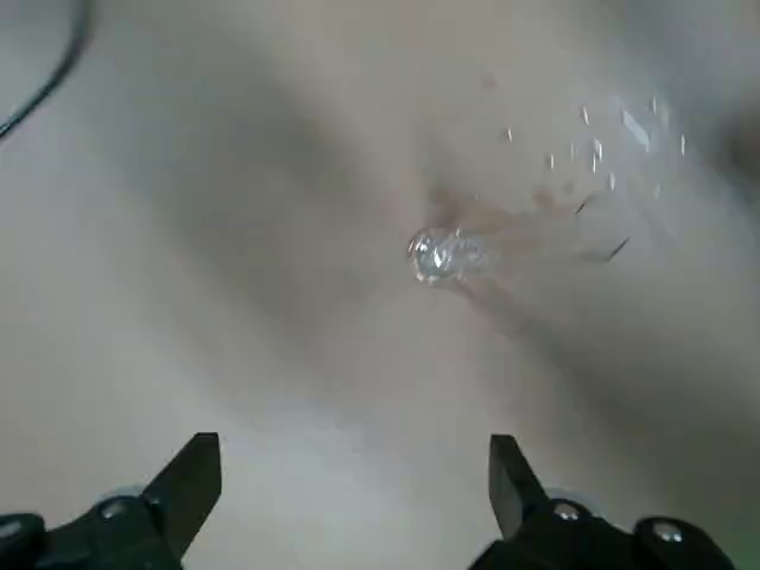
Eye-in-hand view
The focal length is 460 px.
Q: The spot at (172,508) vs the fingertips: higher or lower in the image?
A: lower
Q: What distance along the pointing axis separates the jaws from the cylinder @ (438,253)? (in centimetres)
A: 31
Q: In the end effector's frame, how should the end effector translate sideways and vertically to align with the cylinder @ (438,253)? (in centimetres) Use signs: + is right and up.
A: [6, 5]
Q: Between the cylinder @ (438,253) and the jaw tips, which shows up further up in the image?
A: the cylinder @ (438,253)
